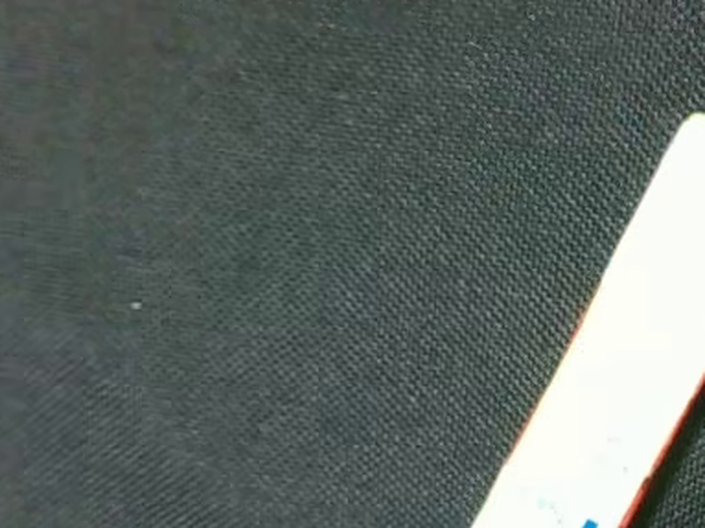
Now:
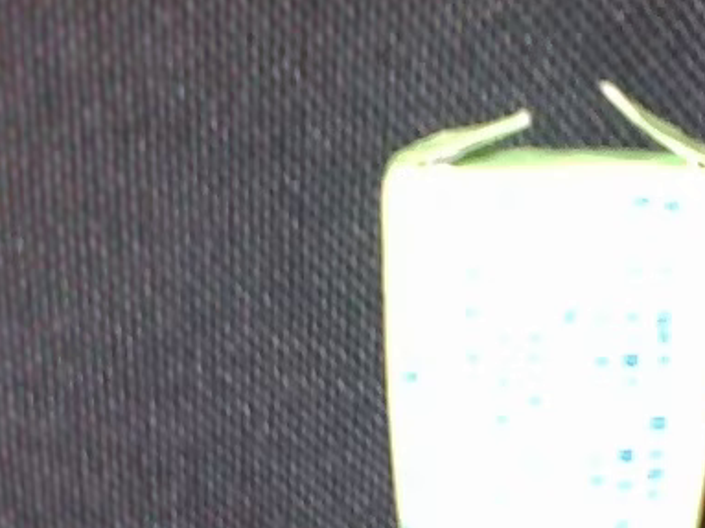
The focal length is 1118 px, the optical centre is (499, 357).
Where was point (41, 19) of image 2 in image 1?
[400, 59]
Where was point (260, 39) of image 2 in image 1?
[523, 75]
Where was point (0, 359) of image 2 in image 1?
[349, 263]
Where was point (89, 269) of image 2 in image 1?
[407, 210]
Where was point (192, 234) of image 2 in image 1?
[470, 192]
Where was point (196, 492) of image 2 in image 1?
[453, 360]
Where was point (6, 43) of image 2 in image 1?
[379, 72]
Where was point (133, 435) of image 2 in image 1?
[420, 318]
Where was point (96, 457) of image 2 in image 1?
[396, 331]
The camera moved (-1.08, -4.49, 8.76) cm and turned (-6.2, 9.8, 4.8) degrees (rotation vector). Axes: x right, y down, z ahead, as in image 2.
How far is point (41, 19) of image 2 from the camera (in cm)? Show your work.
Match in image 1: (400, 59)
Lens distortion: small
Corrected for the turn = (400, 59) rotated by (6.2, -9.8, -4.8) degrees = (163, -69)
Shift in x = 163 − 41 = 122 px
Pixels from centre = 163 − 499 = -336 px
Depth = (focal length × move right − pixels from centre × move ahead) ÷ shift = (1118 × (-1.08) − (-336) × 8.76) ÷ 122 = (-1207.44 − (-2943.36)) ÷ 122 = 1735.92 ÷ 122 = 14.2 cm
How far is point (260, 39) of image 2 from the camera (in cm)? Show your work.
Match in image 1: (523, 75)
Lens distortion: small
Corrected for the turn = (523, 75) rotated by (6.2, -9.8, -4.8) degrees = (298, -55)
Shift in y = -55 − 39 = -94 px
Pixels from centre = -55 − 357 = -412 px
Depth = (focal length × move down − pixels from centre × move ahead) ÷ shift = (1118 × (-4.49) − (-412) × 8.76) ÷ (-94) = (-5019.82 − (-3609.12)) ÷ (-94) = -1410.7 ÷ (-94) = 15.0 cm
